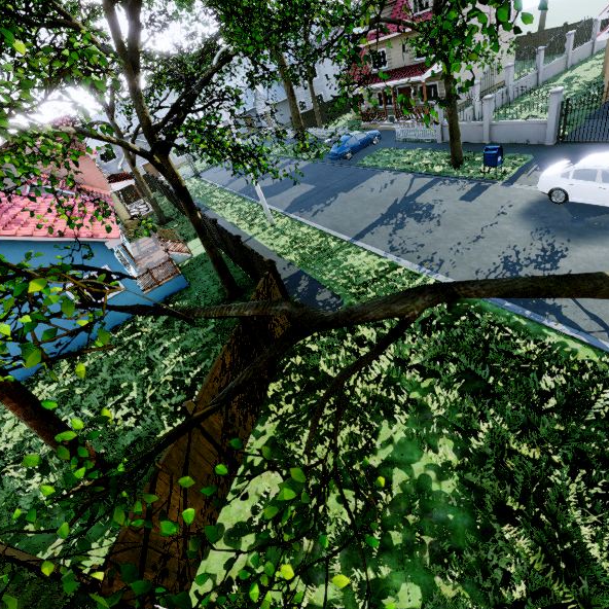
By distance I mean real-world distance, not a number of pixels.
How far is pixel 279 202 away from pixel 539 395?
63.9ft

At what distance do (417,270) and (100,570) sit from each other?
11.6 m

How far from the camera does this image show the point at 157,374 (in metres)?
12.0

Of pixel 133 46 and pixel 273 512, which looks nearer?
pixel 273 512

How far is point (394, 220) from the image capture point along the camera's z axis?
15.8 m

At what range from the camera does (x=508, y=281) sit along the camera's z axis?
2.70m

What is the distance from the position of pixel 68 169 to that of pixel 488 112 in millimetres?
20692

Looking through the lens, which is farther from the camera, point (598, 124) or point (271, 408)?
point (598, 124)

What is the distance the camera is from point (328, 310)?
1212cm

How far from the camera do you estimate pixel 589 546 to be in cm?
536

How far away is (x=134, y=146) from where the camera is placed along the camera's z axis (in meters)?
9.82

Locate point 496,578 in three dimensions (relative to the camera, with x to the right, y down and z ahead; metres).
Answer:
(3.08, 4.41, 5.48)

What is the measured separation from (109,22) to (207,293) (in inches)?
394

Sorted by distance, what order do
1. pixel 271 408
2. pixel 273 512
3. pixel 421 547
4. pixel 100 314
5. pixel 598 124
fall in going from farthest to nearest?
pixel 598 124 > pixel 271 408 > pixel 421 547 > pixel 100 314 > pixel 273 512

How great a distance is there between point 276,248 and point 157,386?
901 cm

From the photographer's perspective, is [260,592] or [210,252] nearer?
[260,592]

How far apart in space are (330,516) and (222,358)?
4099 mm

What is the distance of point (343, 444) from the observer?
794 cm

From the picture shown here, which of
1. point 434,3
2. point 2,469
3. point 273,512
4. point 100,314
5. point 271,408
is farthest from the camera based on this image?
point 434,3

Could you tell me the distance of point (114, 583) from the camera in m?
5.04

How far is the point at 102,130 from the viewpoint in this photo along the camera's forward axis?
5.55 metres

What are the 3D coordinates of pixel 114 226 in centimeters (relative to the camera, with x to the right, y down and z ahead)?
(-901, -370, 1538)

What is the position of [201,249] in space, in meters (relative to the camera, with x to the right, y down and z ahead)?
(-6.46, -3.46, 20.32)
